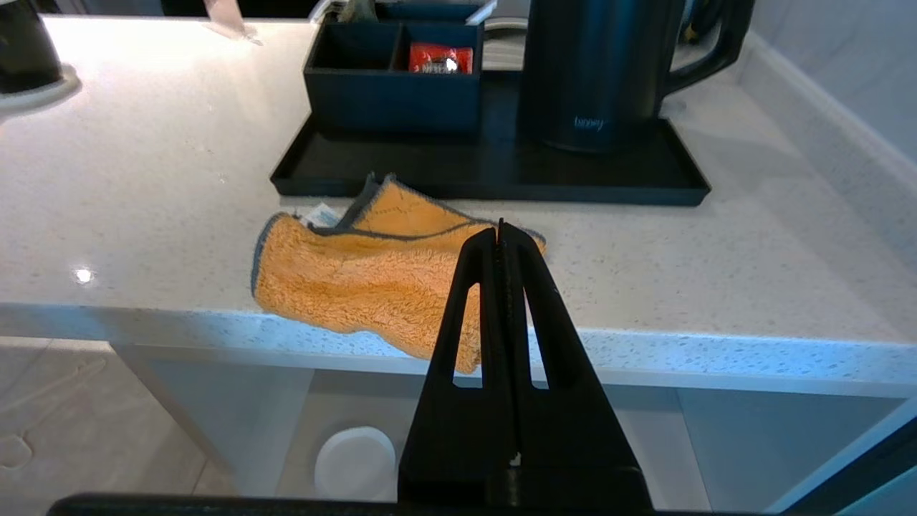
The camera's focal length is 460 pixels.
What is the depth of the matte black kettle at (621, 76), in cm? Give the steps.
True size: about 17.0 cm
Endpoints: (521, 76), (709, 76)
Apparent size = 709 - 521 = 188 px
Depth = focal length * true size / apparent size = 460 * 17.0 / 188 = 41.6 cm
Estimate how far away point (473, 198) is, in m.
0.378
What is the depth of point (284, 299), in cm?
28.1
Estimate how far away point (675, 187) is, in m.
0.389
